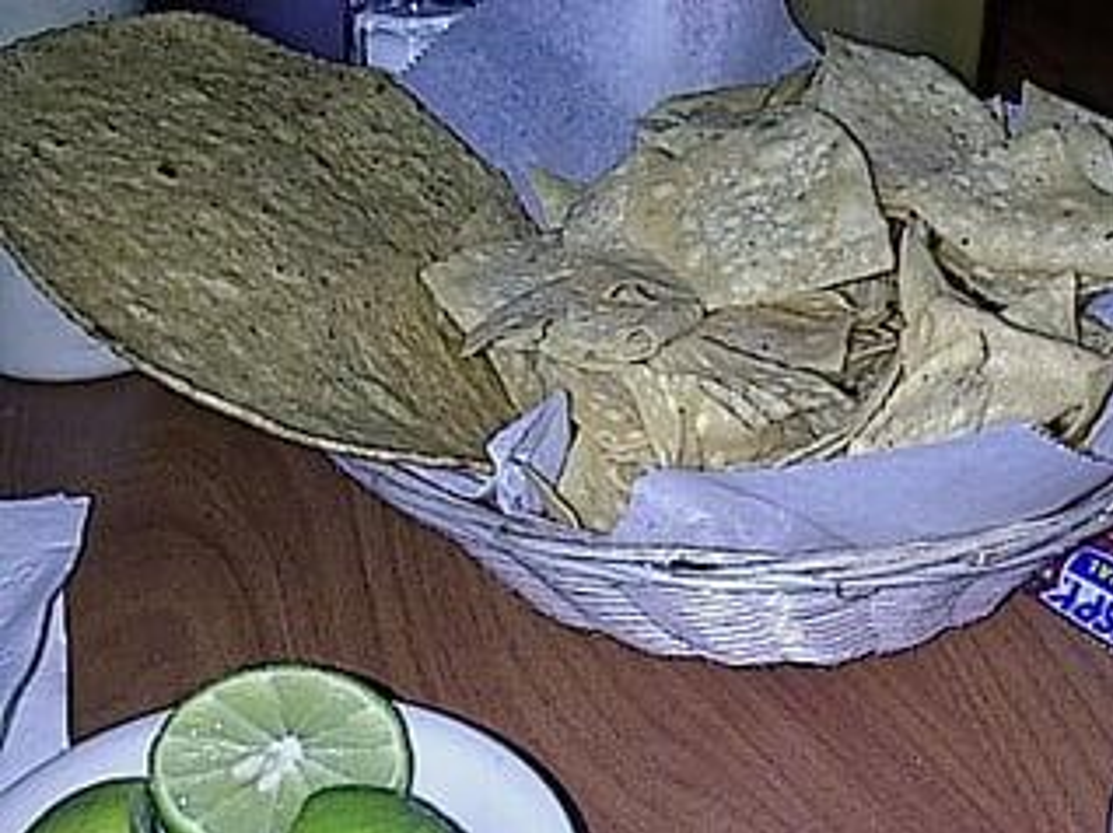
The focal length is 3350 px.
Prompt: I'd like to know the distance between the wicker basket at <764, 582> and the spot at pixel <834, 593>. Roughly is fine.
Response: 2 cm.

Prompt: Estimate the distance between the camera and the wicker basket at <764, 582>.
(A) 76 cm (B) 182 cm (C) 50 cm (D) 118 cm
Response: (A)

Prompt: Work out how far the tortilla chip at <743, 211> is from the camera's viewpoint.
(A) 137 cm (B) 52 cm (C) 84 cm
Response: (C)

